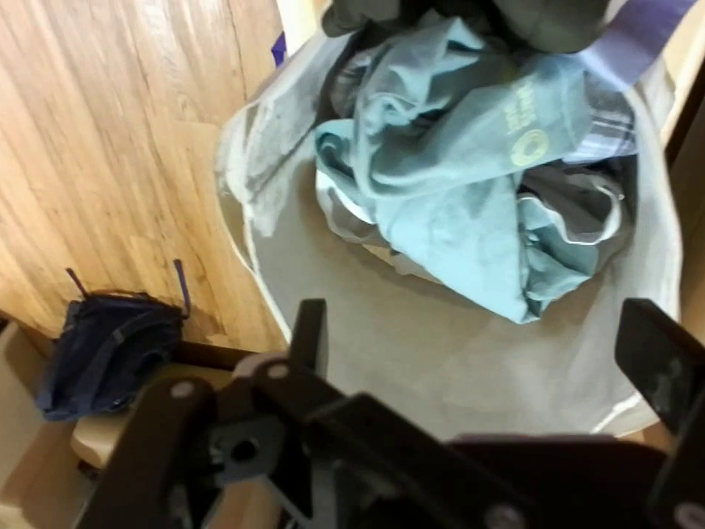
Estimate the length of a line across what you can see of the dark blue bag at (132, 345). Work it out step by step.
Physical size ≈ 40.4 cm
Endpoints: (63, 328), (171, 355)
Size in the image = sqrt((171 - 63)^2 + (355 - 328)^2) = 111 px
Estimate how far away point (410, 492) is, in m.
0.076
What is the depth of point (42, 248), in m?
1.806
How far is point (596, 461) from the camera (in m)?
0.091
